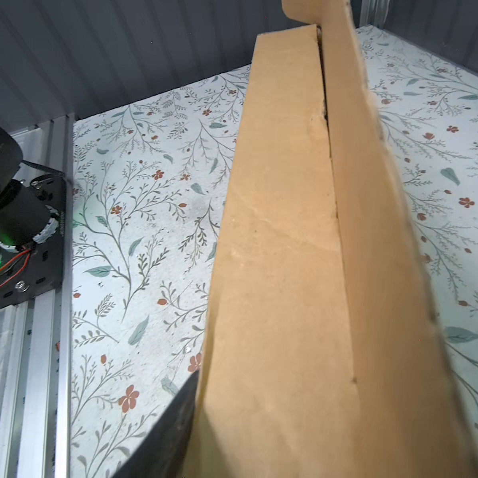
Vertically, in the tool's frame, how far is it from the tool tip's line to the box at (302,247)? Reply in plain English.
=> The end-effector-frame vertical offset from the gripper line to the box at (302,247) comes out to 4 cm up.
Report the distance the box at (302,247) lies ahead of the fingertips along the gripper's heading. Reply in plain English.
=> The approach-axis offset between the TCP and the box at (302,247) is 3 cm.
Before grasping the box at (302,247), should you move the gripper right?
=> Yes
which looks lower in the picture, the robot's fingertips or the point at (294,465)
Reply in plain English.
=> The point at (294,465) is lower in the picture.
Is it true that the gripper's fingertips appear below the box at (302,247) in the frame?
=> Yes.
